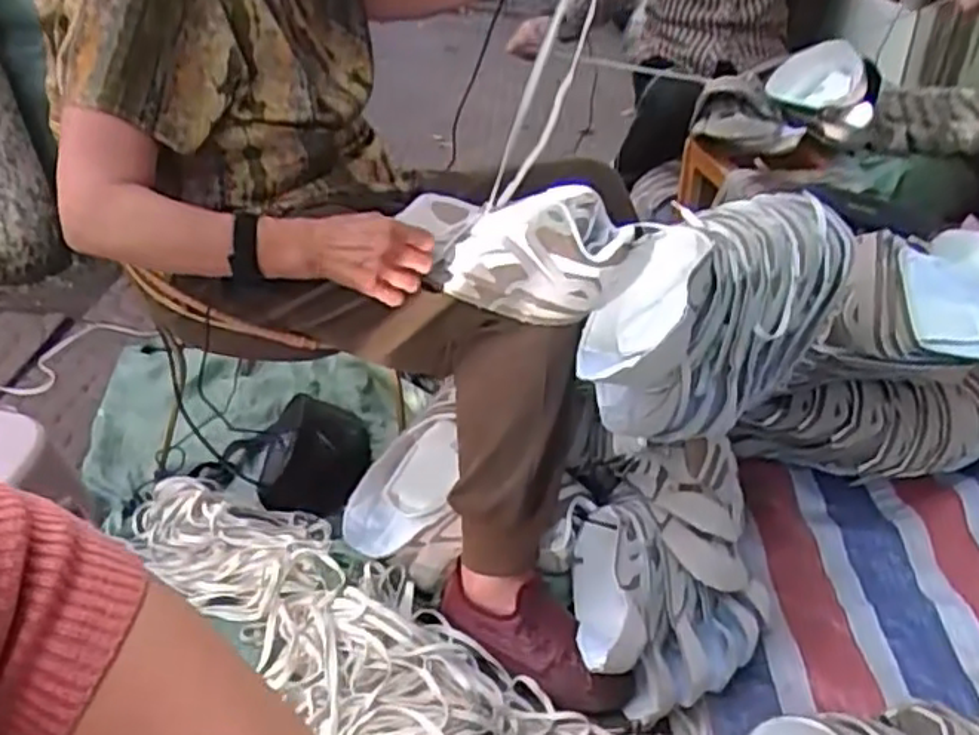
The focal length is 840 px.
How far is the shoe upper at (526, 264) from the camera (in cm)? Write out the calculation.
Edge pixels: (397, 218), (655, 231)
Real size: about 27.4 cm
Size in pixels = sqrt((655 - 397)^2 + (231 - 218)^2) = 258 px
Distance from the camera = focal length * real size / size in pixels = 840 * 27.4 / 258 = 89.2 cm
